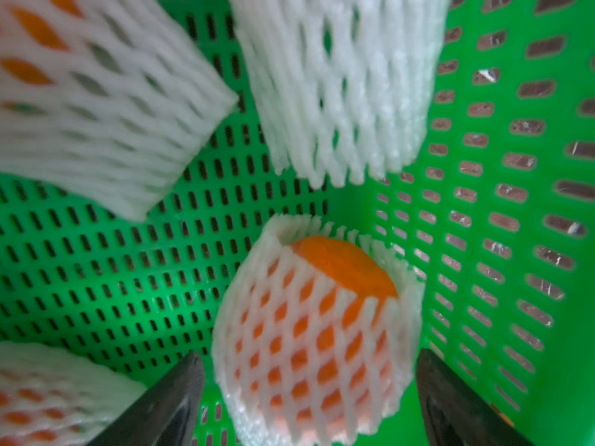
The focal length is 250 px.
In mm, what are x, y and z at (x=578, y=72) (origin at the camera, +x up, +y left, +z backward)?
(26, -52, -43)

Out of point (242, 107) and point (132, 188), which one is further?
point (242, 107)

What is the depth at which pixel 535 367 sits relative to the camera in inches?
2.41

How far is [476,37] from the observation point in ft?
0.193

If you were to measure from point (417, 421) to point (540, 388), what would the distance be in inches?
2.51

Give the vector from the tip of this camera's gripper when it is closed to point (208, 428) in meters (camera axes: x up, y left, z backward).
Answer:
(-0.049, 0.050, -0.036)

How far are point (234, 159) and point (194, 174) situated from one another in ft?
0.059

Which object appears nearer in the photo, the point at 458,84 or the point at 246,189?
the point at 458,84

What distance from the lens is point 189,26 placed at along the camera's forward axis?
0.091 metres

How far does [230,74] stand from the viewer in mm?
97

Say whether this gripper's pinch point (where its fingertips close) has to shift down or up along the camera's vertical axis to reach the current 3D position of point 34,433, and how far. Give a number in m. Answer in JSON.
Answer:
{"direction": "down", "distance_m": 0.019}

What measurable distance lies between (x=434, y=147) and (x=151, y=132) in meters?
0.082

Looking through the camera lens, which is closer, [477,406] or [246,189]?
[477,406]

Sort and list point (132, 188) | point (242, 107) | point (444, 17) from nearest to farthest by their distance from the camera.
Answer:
point (444, 17), point (132, 188), point (242, 107)

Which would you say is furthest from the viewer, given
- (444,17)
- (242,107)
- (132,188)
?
(242,107)

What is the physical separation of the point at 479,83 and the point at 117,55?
0.085 metres

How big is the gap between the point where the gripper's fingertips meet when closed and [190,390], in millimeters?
42

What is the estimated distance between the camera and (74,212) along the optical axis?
0.109 meters

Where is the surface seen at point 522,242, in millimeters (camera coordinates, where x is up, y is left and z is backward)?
(-4, -55, -58)

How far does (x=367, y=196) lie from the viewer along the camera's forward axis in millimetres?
115

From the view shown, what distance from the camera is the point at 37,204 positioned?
103mm

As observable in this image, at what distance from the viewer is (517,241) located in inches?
2.33

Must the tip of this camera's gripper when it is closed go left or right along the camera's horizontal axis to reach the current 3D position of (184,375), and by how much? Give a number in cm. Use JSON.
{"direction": "left", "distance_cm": 4.2}

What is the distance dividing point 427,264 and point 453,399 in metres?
0.039

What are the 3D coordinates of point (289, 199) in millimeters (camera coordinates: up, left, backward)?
(10, 3, -119)

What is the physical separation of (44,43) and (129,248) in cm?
8.2

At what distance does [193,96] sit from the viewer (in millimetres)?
67
